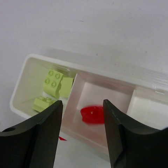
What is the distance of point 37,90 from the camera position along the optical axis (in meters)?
0.260

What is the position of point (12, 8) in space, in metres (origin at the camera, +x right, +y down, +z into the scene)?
(-0.187, -0.198, 0.363)

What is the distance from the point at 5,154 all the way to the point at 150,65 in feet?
0.696

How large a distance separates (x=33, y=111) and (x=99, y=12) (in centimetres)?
21.5

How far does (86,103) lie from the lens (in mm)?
234

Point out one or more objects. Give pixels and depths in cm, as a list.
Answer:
- white tray [27,84]: 23.8 cm
- red lego [92,114]: 21.3 cm

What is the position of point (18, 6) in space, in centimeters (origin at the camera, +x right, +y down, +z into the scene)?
(-16.6, -19.8, 35.4)

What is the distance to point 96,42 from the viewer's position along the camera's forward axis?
0.251m

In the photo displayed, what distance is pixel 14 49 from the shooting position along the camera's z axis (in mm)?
333

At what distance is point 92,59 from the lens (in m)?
0.248

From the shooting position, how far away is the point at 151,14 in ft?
0.726

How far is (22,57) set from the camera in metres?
0.318

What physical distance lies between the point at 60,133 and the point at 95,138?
6.1 cm

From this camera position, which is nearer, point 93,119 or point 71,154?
point 93,119

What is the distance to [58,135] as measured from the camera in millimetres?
124

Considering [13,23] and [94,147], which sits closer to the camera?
[94,147]

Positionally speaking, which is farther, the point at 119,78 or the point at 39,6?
the point at 39,6

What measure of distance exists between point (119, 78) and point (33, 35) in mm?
242
